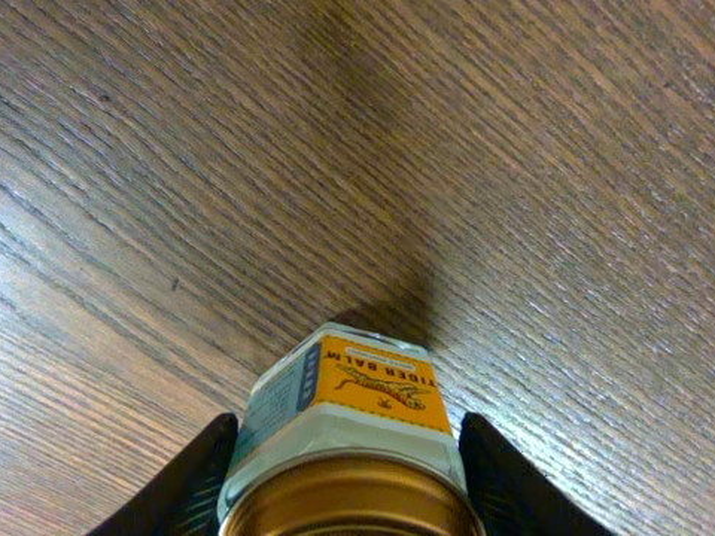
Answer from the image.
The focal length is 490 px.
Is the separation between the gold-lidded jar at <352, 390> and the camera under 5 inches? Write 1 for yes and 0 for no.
1
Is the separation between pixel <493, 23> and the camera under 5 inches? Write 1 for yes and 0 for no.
1
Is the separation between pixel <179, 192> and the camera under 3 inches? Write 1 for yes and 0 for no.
0
